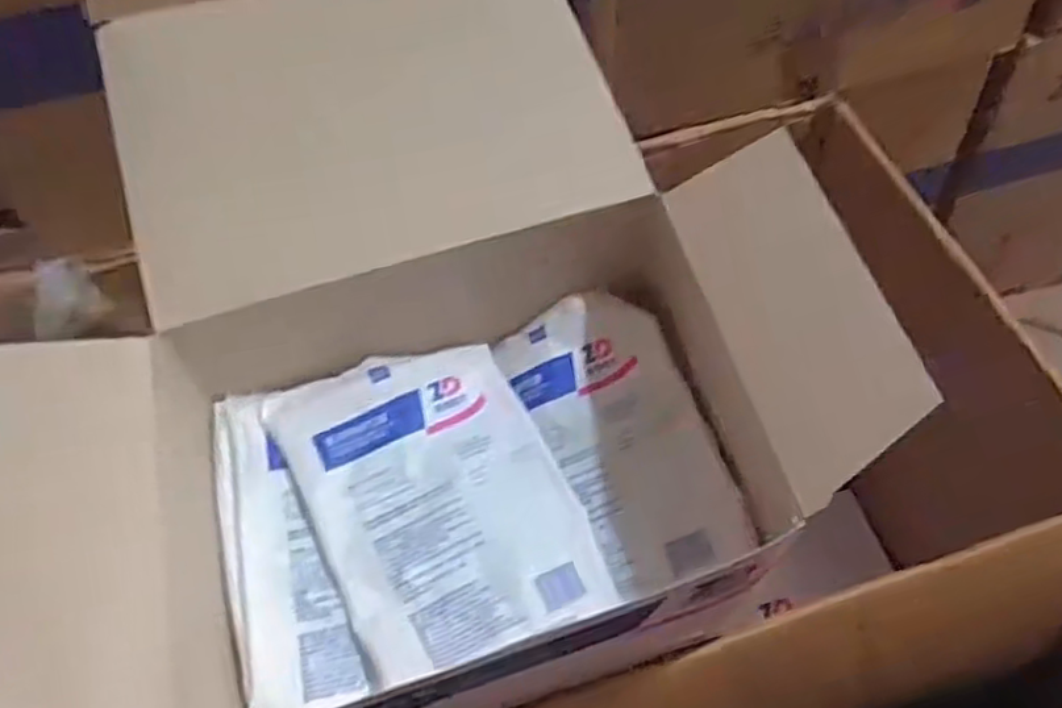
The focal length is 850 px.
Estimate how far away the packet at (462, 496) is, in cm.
44.4
